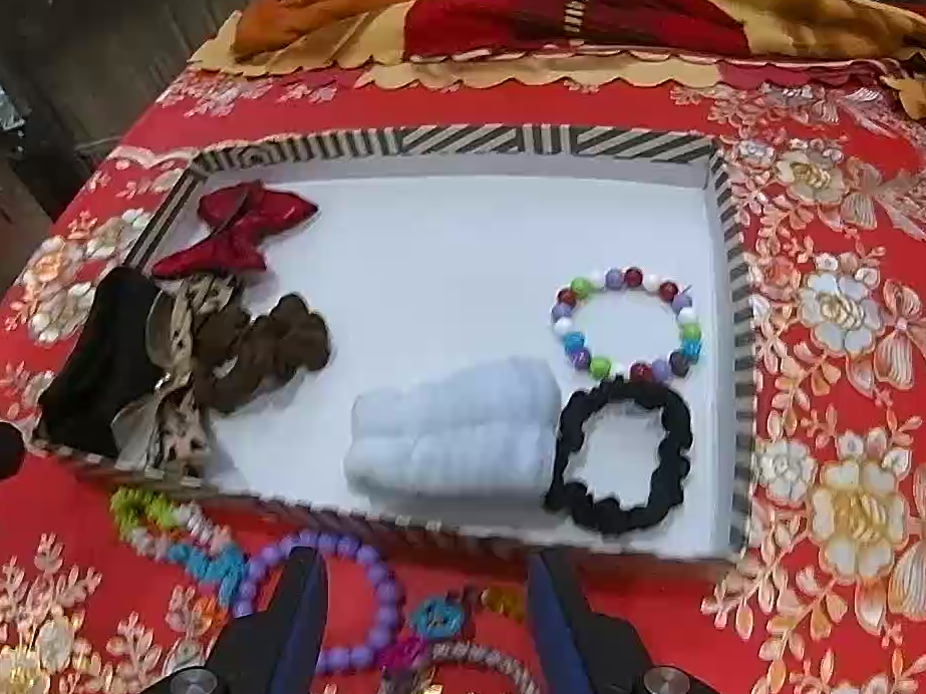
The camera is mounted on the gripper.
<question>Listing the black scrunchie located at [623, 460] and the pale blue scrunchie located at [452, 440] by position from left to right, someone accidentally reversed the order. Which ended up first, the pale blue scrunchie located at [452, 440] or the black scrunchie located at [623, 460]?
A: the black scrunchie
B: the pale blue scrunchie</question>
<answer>A</answer>
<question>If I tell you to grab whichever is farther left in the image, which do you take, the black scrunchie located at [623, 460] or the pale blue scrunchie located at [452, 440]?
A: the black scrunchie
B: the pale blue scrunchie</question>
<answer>B</answer>
